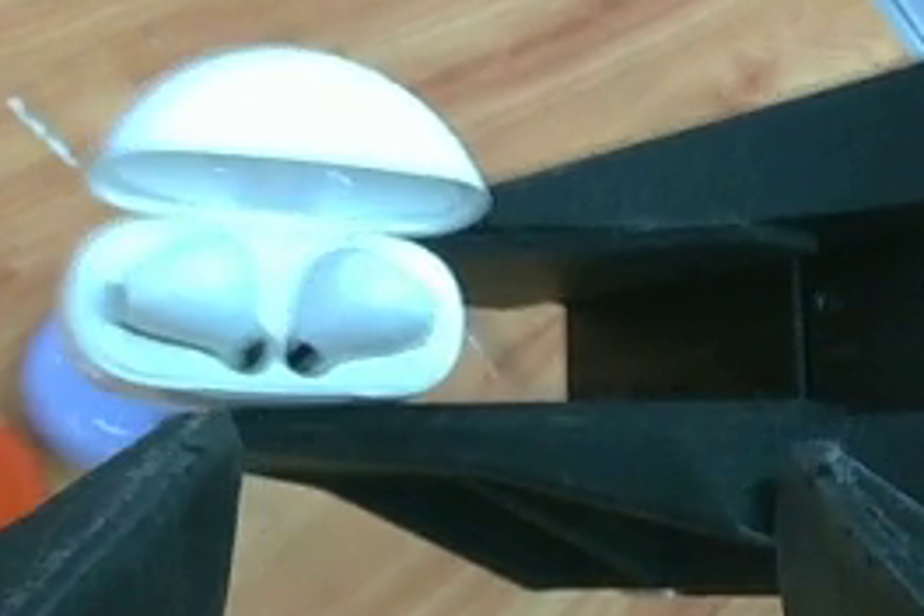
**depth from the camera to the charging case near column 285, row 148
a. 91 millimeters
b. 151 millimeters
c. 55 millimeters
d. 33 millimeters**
b

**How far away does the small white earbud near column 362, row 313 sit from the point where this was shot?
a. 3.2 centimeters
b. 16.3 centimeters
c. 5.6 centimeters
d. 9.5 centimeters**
b

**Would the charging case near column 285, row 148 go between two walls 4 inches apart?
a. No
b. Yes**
b

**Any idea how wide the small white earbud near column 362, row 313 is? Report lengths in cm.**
1.7 centimeters

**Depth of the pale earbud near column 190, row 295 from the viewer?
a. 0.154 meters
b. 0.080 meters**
a

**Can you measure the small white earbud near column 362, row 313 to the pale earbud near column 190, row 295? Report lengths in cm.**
2.1 centimeters

